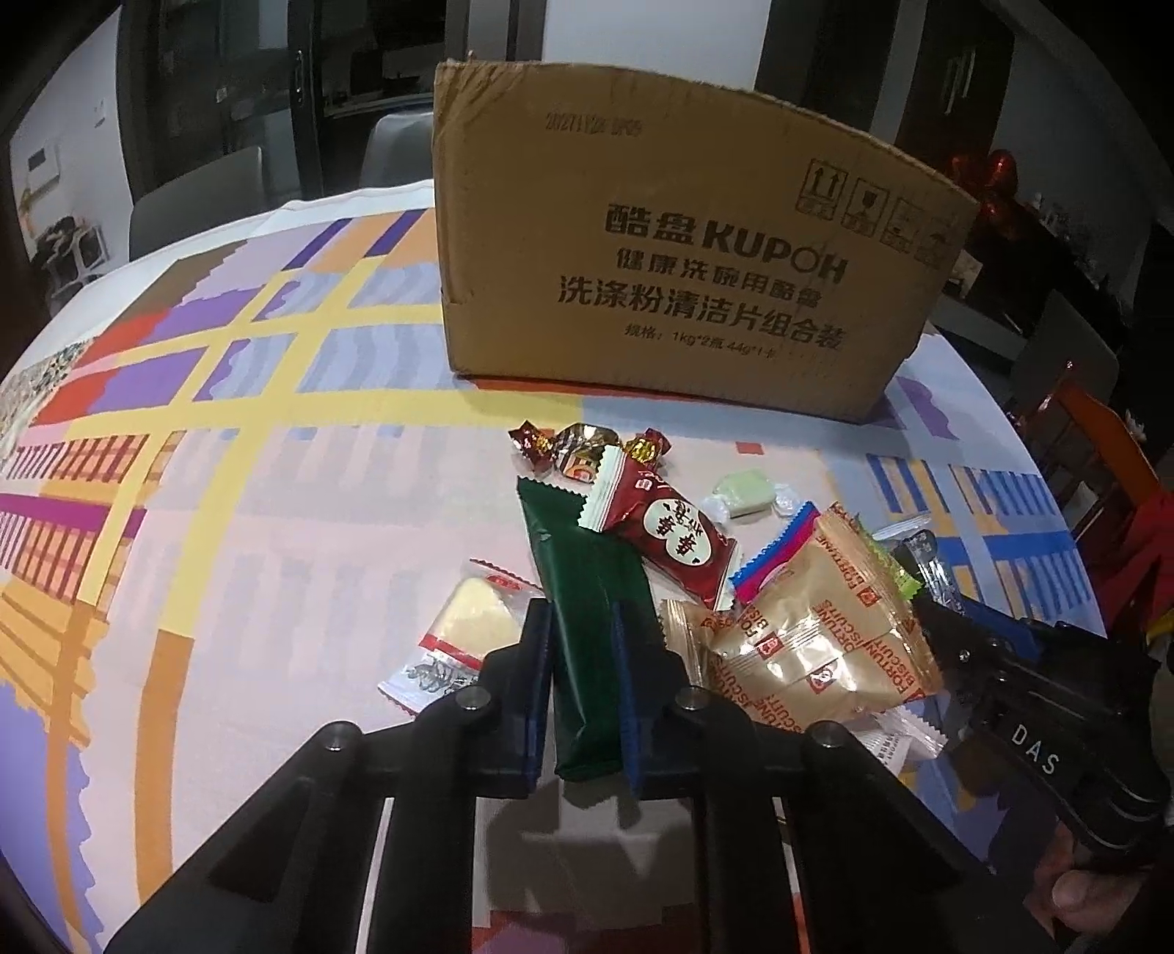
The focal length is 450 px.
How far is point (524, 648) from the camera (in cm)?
9.5
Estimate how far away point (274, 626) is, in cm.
13.1
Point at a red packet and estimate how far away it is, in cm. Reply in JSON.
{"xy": [629, 501], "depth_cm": 14.4}
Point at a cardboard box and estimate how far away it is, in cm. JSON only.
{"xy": [633, 230], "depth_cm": 14.6}
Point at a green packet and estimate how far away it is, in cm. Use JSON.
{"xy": [588, 571], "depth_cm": 12.8}
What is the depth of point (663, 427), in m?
0.20
